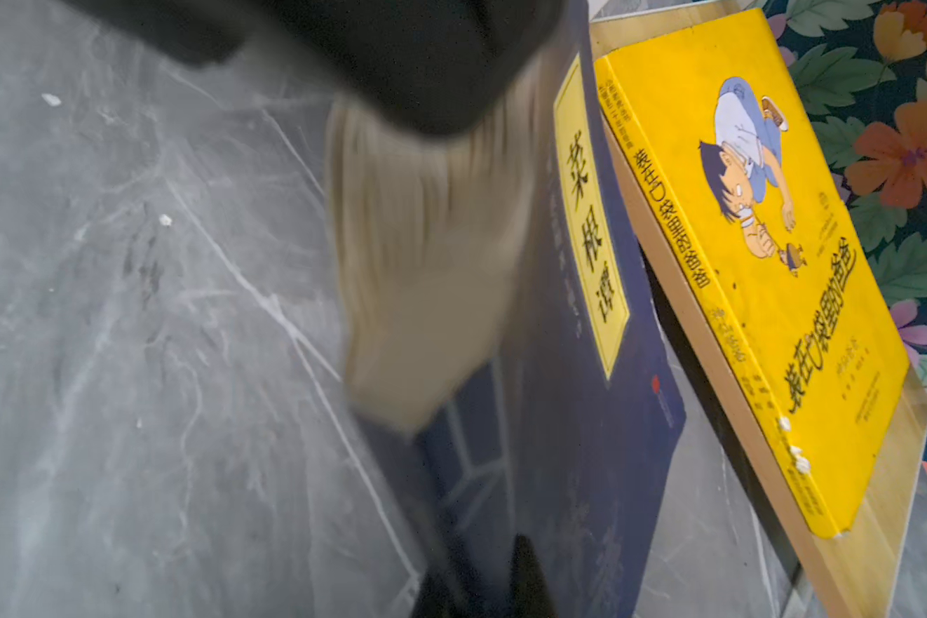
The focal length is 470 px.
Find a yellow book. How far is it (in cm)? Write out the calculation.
Location: (701, 105)
Endpoints: (670, 33), (866, 485)
Span in the image = √((866 - 670)² + (485 - 33)²) = 493 px
Actual span ≈ 21.0 cm
Distance = focal length · actual span / span in the image = 470 · 21.0 / 493 = 20.0 cm
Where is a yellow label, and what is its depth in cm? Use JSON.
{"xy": [584, 210], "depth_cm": 13.5}
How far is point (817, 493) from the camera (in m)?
0.193
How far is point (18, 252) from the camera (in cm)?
11.6
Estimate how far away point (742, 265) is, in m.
0.205
